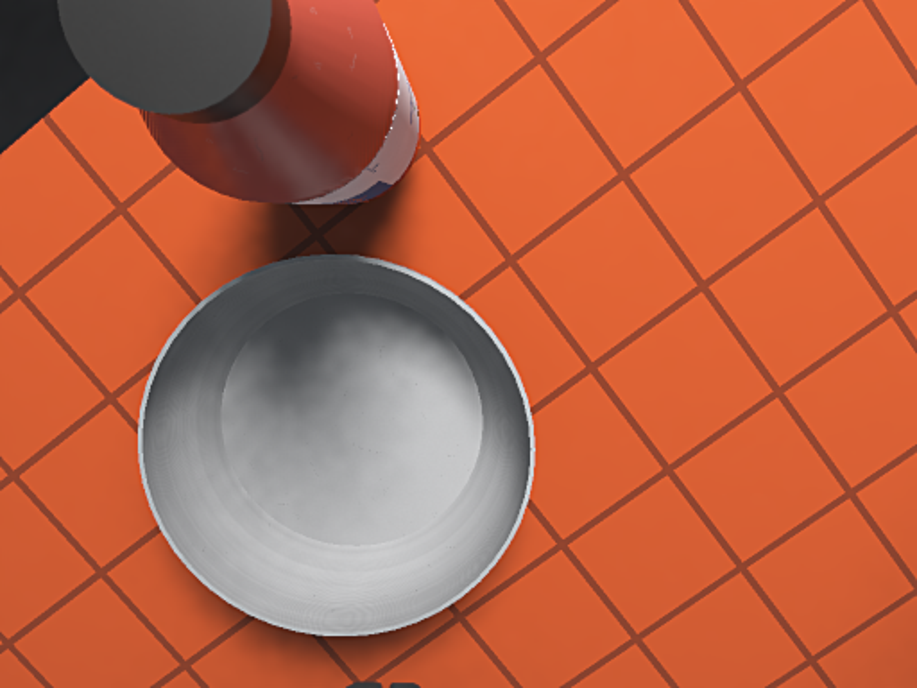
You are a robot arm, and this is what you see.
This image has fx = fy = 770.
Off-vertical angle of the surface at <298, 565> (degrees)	32
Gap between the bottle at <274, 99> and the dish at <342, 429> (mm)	16
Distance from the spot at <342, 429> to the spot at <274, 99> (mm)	177
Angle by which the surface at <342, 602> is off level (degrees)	73
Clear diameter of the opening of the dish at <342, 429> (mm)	128
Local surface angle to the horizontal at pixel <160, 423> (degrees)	79
